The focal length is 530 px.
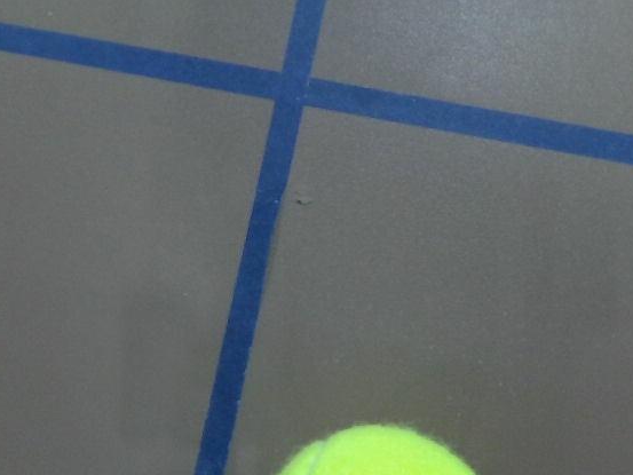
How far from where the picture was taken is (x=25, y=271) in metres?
0.186

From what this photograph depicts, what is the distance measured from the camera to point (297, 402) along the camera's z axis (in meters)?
0.177

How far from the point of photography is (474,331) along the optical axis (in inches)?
6.86

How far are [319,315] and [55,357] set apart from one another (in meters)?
0.091

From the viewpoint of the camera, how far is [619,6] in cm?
17.7

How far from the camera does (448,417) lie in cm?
17.3

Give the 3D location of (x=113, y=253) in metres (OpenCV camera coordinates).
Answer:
(-0.069, 0.005, 0.184)

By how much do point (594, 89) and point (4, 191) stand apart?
8.14 inches

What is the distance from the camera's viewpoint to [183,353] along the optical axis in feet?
0.592

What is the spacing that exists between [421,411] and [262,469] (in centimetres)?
5.6

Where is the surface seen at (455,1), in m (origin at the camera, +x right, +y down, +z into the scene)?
(0.048, -0.082, 0.181)

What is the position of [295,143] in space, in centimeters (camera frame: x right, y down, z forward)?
(-0.7, -3.2, 18.2)

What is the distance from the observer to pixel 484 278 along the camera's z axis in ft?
0.574

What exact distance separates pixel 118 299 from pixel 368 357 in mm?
87

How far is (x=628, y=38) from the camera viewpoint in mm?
176

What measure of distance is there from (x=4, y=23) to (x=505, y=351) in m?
0.209

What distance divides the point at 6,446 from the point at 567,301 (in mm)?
195

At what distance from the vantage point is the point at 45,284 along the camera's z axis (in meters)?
0.185
